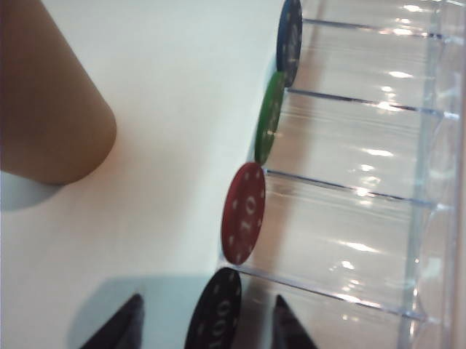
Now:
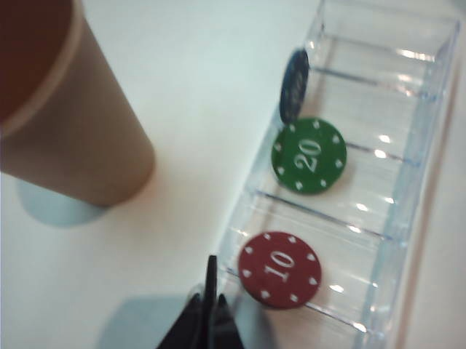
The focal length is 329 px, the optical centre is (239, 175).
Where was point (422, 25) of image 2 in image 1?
out of view
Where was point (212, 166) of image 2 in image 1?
[189, 135]
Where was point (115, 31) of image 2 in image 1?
out of view
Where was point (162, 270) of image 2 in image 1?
[134, 256]
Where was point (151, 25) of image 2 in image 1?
out of view
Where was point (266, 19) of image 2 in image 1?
out of view
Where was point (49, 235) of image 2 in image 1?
out of view
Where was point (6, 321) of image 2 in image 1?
out of view
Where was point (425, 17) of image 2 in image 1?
out of view
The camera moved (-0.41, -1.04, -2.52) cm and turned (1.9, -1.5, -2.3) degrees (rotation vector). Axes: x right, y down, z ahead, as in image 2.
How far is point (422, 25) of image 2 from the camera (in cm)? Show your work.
In image 1: out of view, so can't triangulate
Depth ≈ 20.7 cm
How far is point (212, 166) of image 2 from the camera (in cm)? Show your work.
In image 1: (189, 135)
Lens distortion: small
Corrected for the turn = (189, 135) rotated by (-1.9, 1.5, 2.3) degrees = (199, 144)
Parallax in y = 144 - 166 = -22 px
Pixels from centre = 144 - 175 = -31 px
Depth = (focal length × move down - pixels from centre × move ahead) / parallax = (329 × (-1.04) - (-31) × (-2.52)) / (-22) = (-342.16 - 78.12) / (-22) = -420.28 / (-22) = 19.1 cm
